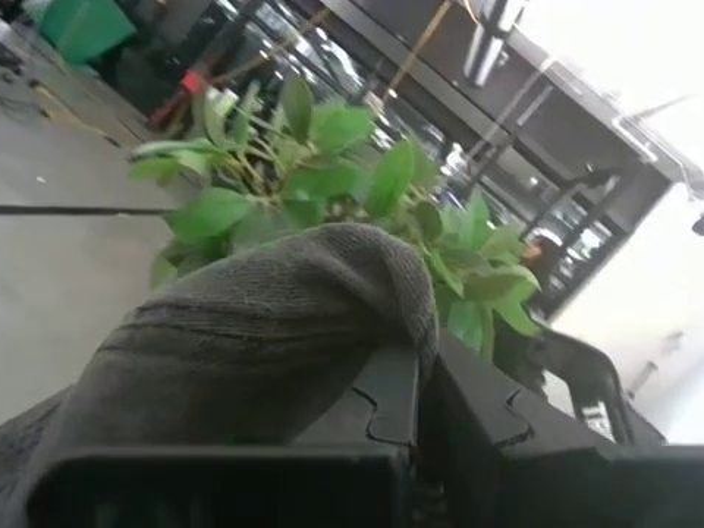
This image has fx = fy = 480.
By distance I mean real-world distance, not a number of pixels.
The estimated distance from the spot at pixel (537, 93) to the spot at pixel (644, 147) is 1.12 m.
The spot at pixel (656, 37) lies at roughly 3.11 m from the camera.
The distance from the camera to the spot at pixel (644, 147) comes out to 4.28 m.
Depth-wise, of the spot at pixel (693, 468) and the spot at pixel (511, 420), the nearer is the spot at pixel (693, 468).
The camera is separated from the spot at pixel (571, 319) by 4.45 m.
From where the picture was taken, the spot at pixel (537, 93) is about 4.41 m away.
